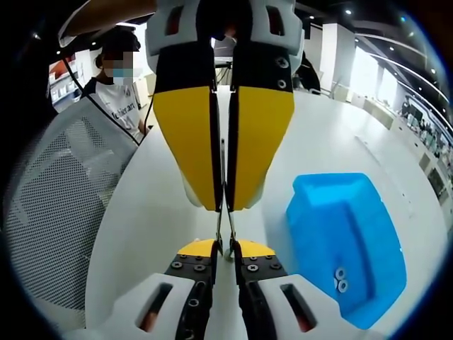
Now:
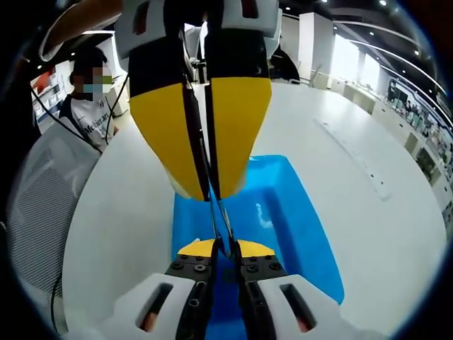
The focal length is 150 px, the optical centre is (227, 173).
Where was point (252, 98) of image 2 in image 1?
moved
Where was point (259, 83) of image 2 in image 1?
moved
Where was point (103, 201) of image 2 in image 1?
[154, 208]
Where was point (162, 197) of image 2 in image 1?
[248, 209]
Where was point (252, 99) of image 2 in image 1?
moved
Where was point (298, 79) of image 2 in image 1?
[318, 90]
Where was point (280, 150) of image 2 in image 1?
[342, 166]
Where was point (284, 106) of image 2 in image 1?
[330, 120]
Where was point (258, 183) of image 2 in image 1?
[342, 198]
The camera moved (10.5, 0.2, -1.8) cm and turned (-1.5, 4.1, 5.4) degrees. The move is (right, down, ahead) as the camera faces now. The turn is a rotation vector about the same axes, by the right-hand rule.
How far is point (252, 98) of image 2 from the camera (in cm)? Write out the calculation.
Match in image 1: it moved, so can't triangulate
Depth: about 4.5 cm
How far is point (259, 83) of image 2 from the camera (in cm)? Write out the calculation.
Match in image 1: it moved, so can't triangulate
Depth: about 4.3 cm
